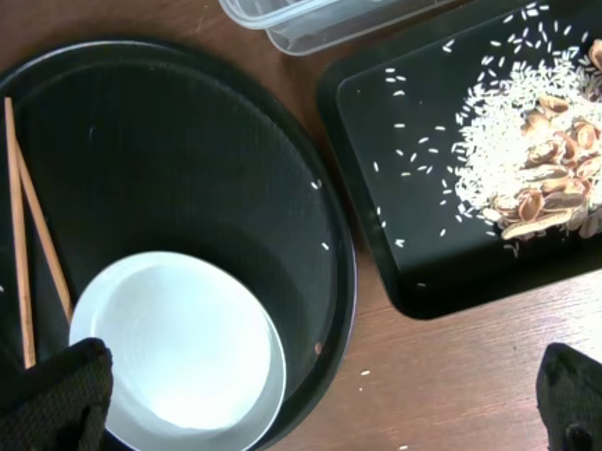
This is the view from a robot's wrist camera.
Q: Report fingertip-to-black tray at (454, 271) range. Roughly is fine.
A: 26 cm
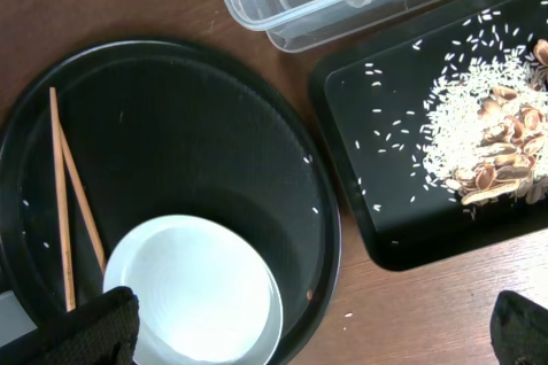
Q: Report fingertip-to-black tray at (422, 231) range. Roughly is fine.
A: 26 cm
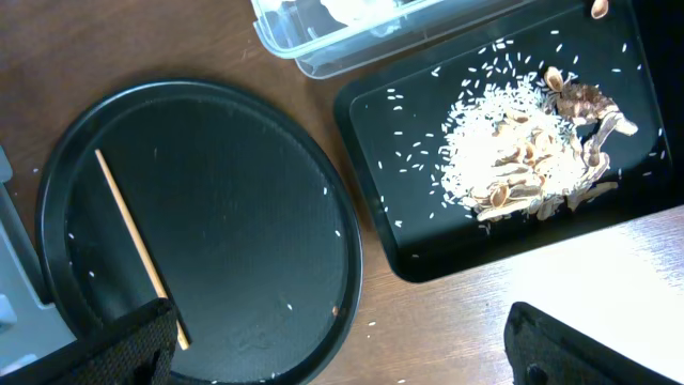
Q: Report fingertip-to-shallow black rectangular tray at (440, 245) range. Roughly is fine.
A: 26 cm
